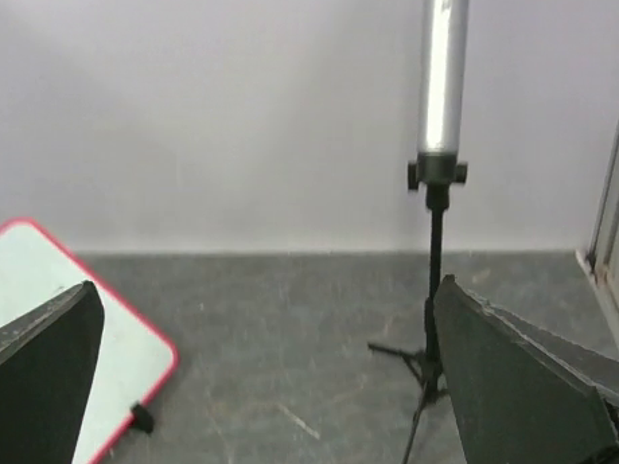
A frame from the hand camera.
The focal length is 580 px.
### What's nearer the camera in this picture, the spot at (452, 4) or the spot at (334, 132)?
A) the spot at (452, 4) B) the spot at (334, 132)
A) the spot at (452, 4)

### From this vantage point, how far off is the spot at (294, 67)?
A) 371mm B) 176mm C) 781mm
C) 781mm

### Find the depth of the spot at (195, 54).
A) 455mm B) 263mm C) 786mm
C) 786mm

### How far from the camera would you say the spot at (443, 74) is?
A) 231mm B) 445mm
B) 445mm

